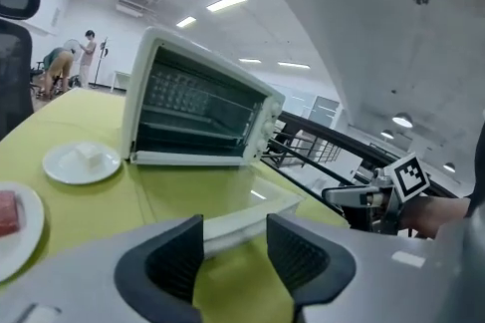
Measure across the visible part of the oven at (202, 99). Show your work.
Real size ≈ 25.7 cm
Opposite edges: (182, 165), (217, 56)
Size in pixels = √((217 − 182)² + (165 − 56)²) = 114 px
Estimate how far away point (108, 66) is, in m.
3.68
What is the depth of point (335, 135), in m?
0.82
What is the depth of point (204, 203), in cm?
27.4
